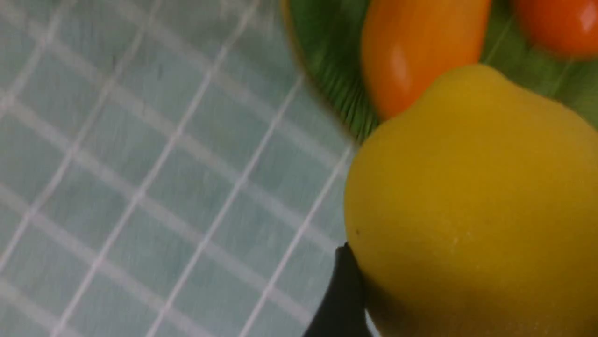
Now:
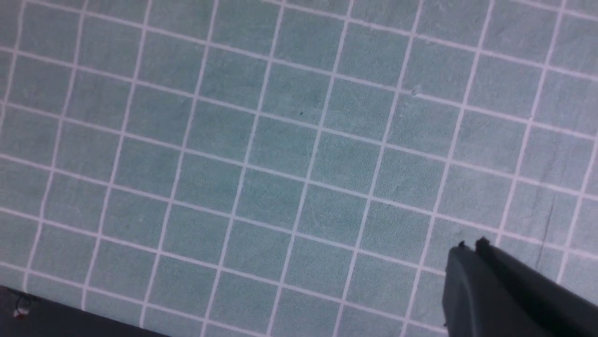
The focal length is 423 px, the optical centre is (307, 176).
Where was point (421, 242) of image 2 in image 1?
out of view
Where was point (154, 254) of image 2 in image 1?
out of view
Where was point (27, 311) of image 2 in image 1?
out of view
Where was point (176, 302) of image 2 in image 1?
out of view
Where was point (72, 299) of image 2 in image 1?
out of view
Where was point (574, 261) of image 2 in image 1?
out of view
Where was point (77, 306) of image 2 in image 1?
out of view
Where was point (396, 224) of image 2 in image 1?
out of view
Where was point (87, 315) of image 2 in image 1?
out of view
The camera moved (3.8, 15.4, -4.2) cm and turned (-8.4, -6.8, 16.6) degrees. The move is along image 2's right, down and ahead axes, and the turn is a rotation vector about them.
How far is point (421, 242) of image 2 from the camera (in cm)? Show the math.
Same point in image 1: out of view, so can't triangulate
Depth by eye ~ 31.7 cm
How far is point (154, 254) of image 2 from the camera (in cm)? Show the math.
Same point in image 1: out of view, so can't triangulate
Depth by eye ~ 32.9 cm
